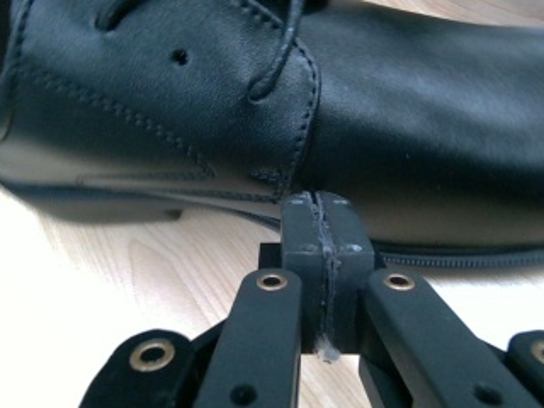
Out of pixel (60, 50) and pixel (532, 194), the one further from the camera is pixel (532, 194).
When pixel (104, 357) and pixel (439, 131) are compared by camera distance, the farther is pixel (104, 357).
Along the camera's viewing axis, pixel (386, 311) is 0.065 m out.
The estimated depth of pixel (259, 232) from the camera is 0.163 m.
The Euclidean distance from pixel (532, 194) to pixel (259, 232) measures 0.102 m.
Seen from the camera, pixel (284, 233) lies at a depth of 0.084 m.
